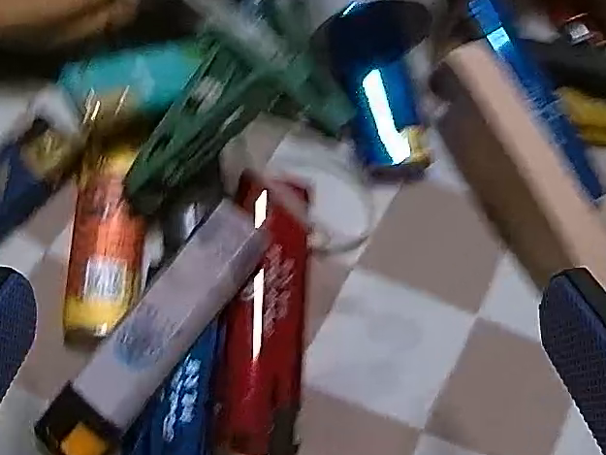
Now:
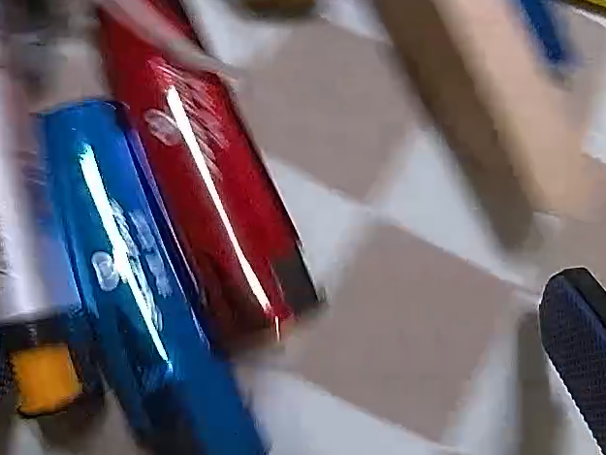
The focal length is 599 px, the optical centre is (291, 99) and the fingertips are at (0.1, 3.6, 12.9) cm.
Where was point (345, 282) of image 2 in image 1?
[457, 368]
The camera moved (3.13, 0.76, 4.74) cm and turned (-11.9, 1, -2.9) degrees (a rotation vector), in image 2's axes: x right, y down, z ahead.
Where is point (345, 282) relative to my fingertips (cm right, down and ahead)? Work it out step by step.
In image 1: (457, 368)
Lens distortion: too large to triangulate
Depth ≈ 11.8 cm
Right of the camera = (x - centre x) · depth / focal length = (345 - 291) · 11.8 / 599 = 1.1 cm
Down from the camera = (y - centre y) · depth / focal length = (282 - 99) · 11.8 / 599 = 3.6 cm
From the fingertips = (right, down, depth) - fingertips = (1.1, 3.6, 11.8) - (0.1, 3.6, 12.9) = (1.0, 0.0, -1.1) cm
Would the fingertips close on that exact spot? yes
